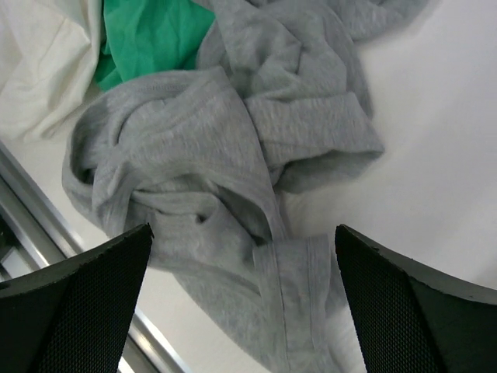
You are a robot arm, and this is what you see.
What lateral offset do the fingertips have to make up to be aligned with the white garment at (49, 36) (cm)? 15.0 cm left
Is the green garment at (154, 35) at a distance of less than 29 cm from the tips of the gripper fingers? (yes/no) Yes
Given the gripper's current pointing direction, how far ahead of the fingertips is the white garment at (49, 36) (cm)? 16.1 cm
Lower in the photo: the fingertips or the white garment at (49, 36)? The fingertips
